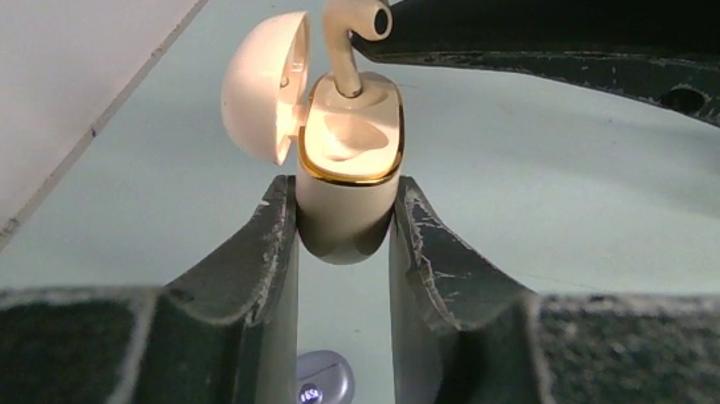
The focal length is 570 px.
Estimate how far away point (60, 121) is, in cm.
62.0
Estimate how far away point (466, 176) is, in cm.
53.0
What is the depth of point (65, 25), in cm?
60.8
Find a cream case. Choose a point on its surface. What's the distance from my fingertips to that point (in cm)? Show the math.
Where the fingertips would meet: pixel (353, 192), depth ≈ 14.9 cm
Cream case: pixel (341, 123), depth ≈ 12.3 cm
Ahead = object depth − fingertip depth = 12.3 − 14.9 = -2.6 cm
Right of the fingertips ≈ -0.2 cm
Down from the fingertips ≈ -1.8 cm
Distance = √(ahead² + right² + down²) = √((-2.6)² + (-0.2)² + (-1.8)²) = 3.2 cm
